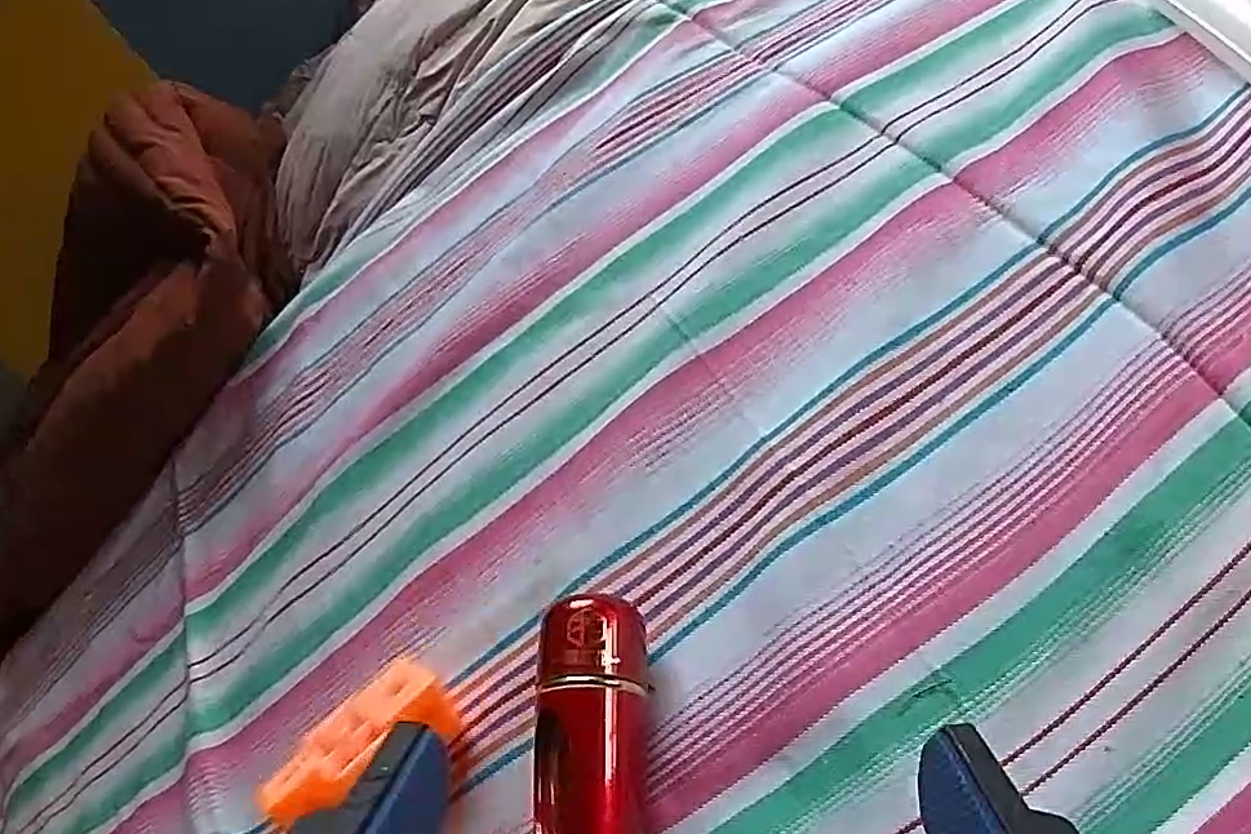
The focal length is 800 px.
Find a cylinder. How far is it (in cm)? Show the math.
Pixel: (589, 754)
Edge pixels: (534, 749), (647, 752)
Span in the image = sqrt((647 - 534)^2 + (752 - 749)^2) = 113 px
Physical span: about 2.5 cm
Distance = focal length * physical span / span in the image = 800 * 2.5 / 113 = 17.7 cm
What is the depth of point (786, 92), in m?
0.27
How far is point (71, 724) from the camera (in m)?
0.30
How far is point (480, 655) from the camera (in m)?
0.22
